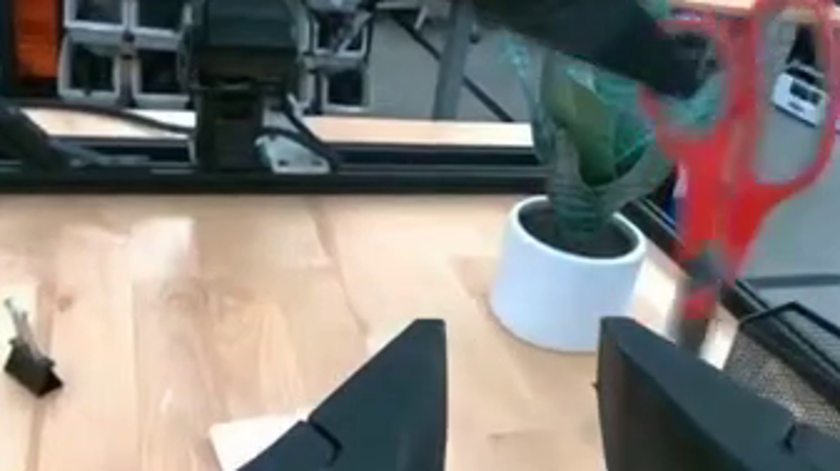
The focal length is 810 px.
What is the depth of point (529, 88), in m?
0.517
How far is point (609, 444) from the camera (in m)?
0.098
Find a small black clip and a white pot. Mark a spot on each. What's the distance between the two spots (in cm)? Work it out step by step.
Small black clip: pixel (28, 367), depth ~ 43.3 cm
White pot: pixel (562, 292), depth ~ 52.9 cm
Gap in the image plane ~ 30.4 cm
Depth gap = 52.9 - 43.3 = 9.6 cm
Distance = sqrt(gap in the image plane**2 + depth gap**2) = sqrt(30.4**2 + 9.6**2) = 31.9 cm
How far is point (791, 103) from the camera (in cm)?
410.4
